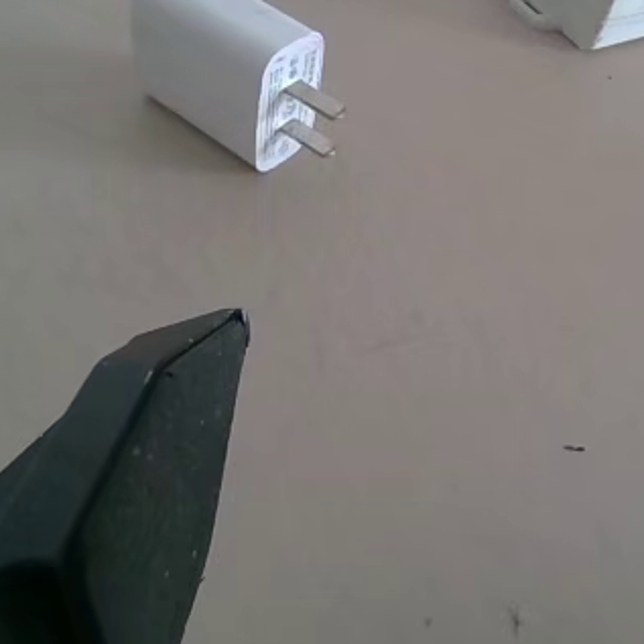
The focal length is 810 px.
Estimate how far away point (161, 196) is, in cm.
22.0
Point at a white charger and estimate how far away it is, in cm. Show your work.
Position in the image: (224, 61)
Opposite edges: (133, 11), (316, 118)
Size in pixels = sqrt((316 - 133)^2 + (118 - 11)^2) = 212 px
Actual size: about 5.4 cm
Depth = focal length * actual size / size in pixels = 810 * 5.4 / 212 = 20.6 cm
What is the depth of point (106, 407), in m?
0.071
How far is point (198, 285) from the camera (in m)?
0.202
